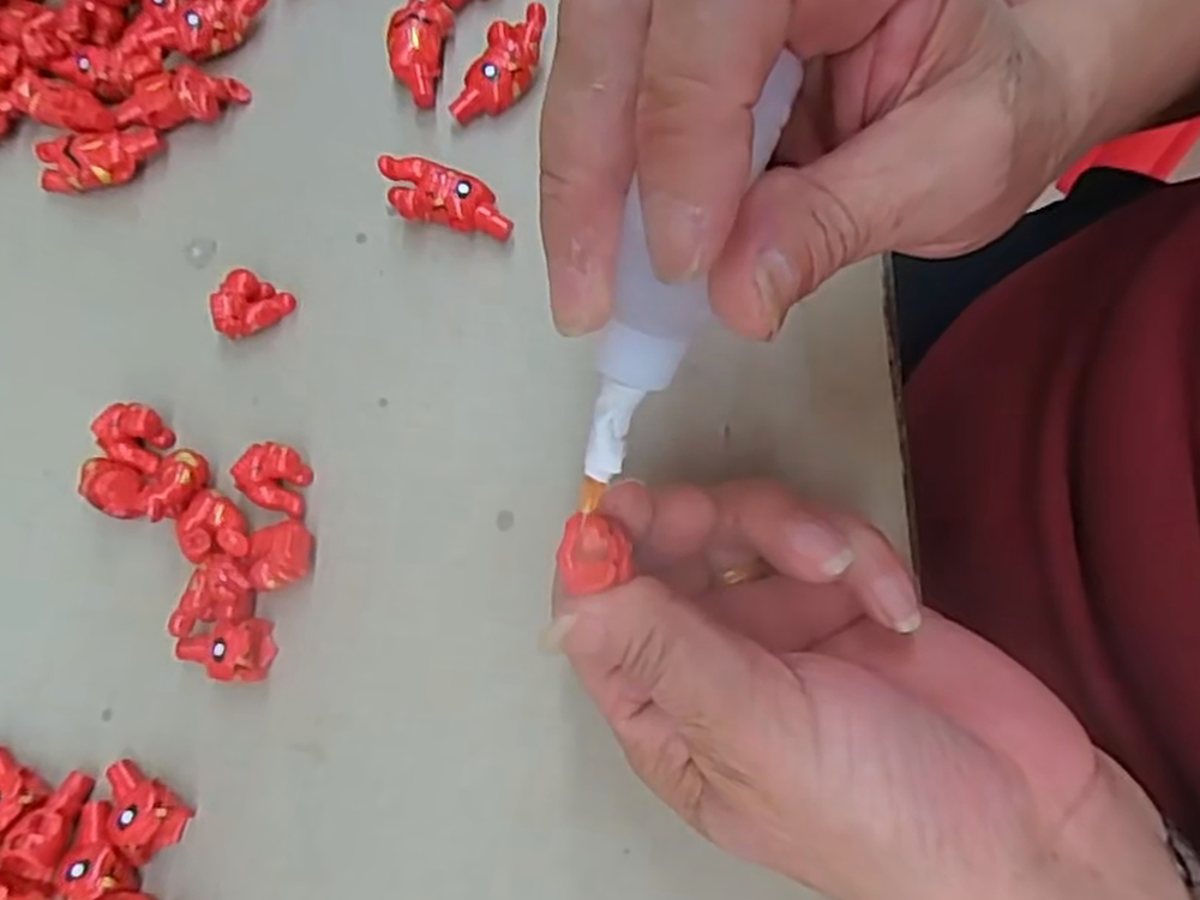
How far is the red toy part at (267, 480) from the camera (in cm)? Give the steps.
Edges: (234, 464), (308, 487)
Physical span ≈ 2.3 cm
Span in the image = √((308 − 234)² + (487 − 464)²) = 77 px
Focal length ≈ 880 px
Distance = focal length × physical span / span in the image = 880 × 2.3 / 77 = 26.3 cm
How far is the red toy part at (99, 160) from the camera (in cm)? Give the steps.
Edges: (37, 159), (164, 146)
Physical span ≈ 4.1 cm
Span in the image = √((164 − 37)² + (159 − 146)²) = 128 px
Distance = focal length × physical span / span in the image = 880 × 4.1 / 128 = 28.2 cm
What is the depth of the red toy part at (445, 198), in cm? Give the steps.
Edges: (386, 193), (512, 223)
Physical span ≈ 4.0 cm
Span in the image = √((512 − 386)² + (223 − 193)²) = 130 px
Distance = focal length × physical span / span in the image = 880 × 4.0 / 130 = 27.1 cm
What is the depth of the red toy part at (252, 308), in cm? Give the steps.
Edges: (223, 278), (289, 315)
Physical span ≈ 2.3 cm
Span in the image = √((289 − 223)² + (315 − 278)²) = 76 px
Distance = focal length × physical span / span in the image = 880 × 2.3 / 76 = 26.6 cm
